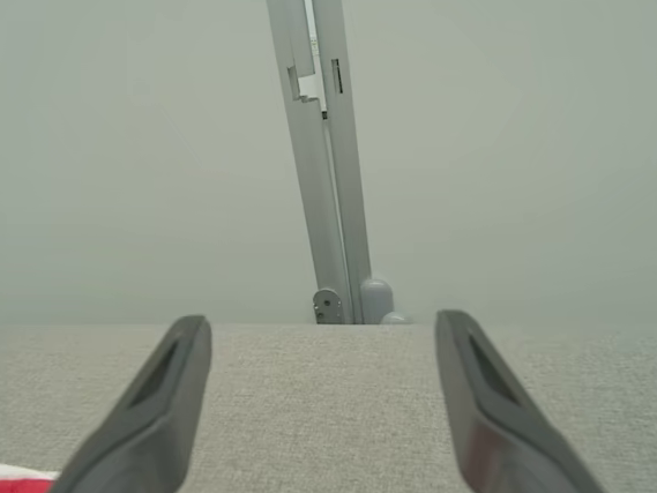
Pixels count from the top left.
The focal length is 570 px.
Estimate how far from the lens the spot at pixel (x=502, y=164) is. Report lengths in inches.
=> 24.4 inches
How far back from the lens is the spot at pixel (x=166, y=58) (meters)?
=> 0.639 meters
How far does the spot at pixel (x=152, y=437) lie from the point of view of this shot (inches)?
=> 3.1 inches
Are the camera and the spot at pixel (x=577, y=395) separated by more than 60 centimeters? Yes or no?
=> no
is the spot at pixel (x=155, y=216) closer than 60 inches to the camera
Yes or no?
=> yes
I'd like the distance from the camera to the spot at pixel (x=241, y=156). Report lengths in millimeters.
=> 669 millimeters
